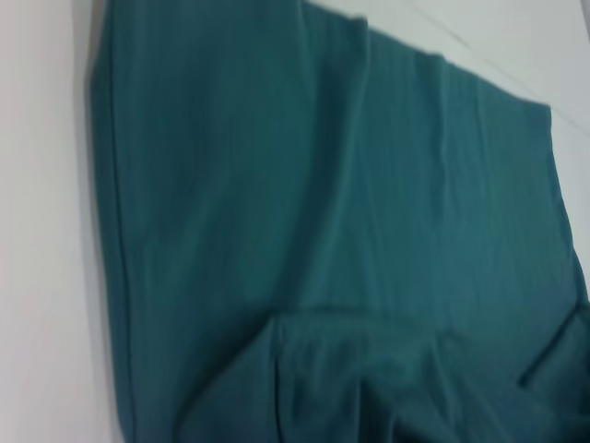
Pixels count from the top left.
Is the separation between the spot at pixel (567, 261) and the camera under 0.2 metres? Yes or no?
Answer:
no
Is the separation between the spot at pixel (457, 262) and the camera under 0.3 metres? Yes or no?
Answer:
no
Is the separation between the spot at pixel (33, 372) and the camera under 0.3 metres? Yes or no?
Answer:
yes
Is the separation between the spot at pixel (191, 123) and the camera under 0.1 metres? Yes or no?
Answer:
no
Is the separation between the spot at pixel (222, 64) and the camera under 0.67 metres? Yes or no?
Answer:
yes
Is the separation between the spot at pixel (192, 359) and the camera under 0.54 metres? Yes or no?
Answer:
yes
